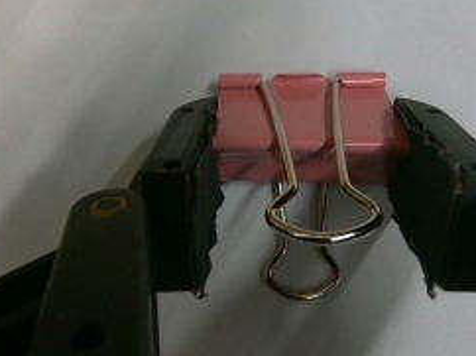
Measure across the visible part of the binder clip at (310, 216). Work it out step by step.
True size ~ 5.5 cm
Endpoints: (310, 73), (310, 299)
Size in the image = 299 - 73 = 226 px
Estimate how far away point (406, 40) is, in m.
0.12
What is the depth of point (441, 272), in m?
0.07
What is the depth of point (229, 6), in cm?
11.8
